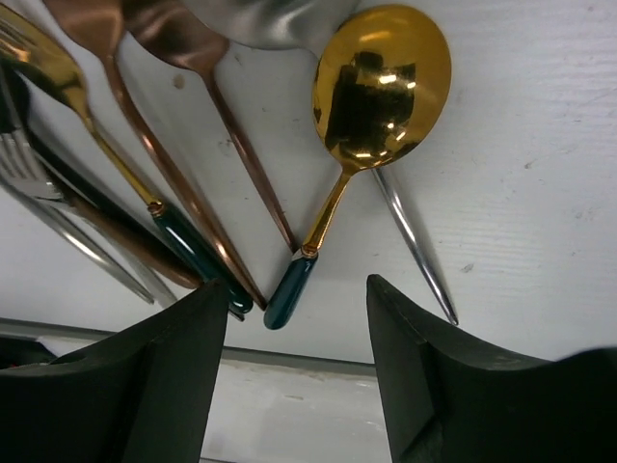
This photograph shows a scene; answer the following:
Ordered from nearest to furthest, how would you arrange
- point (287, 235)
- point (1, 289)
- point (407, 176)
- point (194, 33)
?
point (194, 33) → point (407, 176) → point (287, 235) → point (1, 289)

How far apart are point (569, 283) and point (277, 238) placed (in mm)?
136

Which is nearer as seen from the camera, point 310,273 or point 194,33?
point 194,33

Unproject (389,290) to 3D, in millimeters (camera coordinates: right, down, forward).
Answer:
(25, 18, 122)

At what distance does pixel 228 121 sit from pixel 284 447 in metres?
0.477

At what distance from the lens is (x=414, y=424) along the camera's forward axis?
82 millimetres

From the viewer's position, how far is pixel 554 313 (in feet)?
0.623

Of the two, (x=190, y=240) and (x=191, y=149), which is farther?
(x=190, y=240)

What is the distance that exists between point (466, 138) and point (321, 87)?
2.03 inches

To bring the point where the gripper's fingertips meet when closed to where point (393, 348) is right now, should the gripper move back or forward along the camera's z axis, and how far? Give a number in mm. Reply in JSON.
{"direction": "back", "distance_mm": 48}

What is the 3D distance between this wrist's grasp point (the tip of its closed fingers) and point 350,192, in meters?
0.042

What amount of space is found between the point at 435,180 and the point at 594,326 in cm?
13.0

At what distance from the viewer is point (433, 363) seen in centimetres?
7.0

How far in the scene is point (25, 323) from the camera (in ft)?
1.076

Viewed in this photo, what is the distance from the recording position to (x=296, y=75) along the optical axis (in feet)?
0.395

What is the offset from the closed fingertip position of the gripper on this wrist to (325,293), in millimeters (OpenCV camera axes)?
(14, 14, 62)

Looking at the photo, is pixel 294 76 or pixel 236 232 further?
pixel 236 232

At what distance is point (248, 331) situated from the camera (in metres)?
0.264

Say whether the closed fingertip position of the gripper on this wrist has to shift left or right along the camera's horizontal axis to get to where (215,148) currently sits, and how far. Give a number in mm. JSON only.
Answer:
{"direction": "left", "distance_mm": 32}

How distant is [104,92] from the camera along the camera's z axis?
0.137 meters

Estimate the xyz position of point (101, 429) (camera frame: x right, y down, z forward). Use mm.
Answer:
(-34, 32, 61)

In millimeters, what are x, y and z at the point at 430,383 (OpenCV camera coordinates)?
(22, 28, 70)

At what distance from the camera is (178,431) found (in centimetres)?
9.3

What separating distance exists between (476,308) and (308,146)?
5.01 inches

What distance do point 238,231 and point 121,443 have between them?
123 mm

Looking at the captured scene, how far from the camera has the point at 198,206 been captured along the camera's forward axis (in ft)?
0.560

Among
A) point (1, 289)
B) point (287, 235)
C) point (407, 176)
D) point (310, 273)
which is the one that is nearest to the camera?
point (407, 176)
